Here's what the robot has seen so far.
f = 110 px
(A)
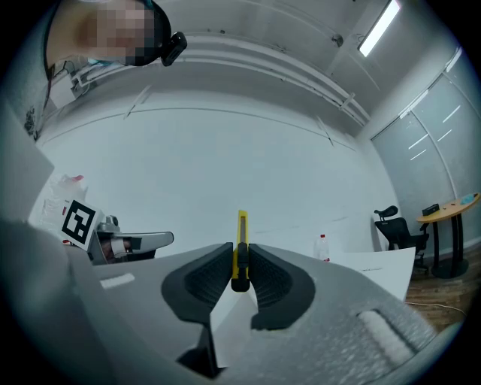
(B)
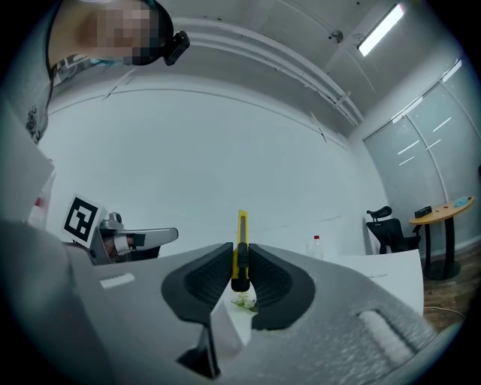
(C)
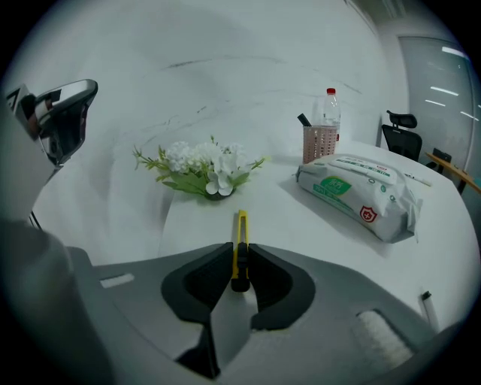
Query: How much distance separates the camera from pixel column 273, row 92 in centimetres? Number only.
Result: 27.1
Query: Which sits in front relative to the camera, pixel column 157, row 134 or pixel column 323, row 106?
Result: pixel column 157, row 134
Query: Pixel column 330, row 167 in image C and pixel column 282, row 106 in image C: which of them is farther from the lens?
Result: pixel column 282, row 106 in image C
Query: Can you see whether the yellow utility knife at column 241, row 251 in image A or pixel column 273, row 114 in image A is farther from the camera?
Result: pixel column 273, row 114 in image A
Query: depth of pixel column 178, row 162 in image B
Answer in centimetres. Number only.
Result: 53.0
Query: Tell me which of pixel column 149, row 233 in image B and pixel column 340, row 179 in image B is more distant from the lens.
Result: pixel column 340, row 179 in image B
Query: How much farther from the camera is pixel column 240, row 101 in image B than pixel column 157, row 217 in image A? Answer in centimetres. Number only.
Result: 33.3
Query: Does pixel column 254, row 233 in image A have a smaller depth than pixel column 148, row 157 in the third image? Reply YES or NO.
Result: NO
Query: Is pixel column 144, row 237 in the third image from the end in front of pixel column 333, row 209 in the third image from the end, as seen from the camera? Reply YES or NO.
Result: YES
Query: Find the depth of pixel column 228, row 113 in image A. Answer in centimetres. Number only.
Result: 94.6
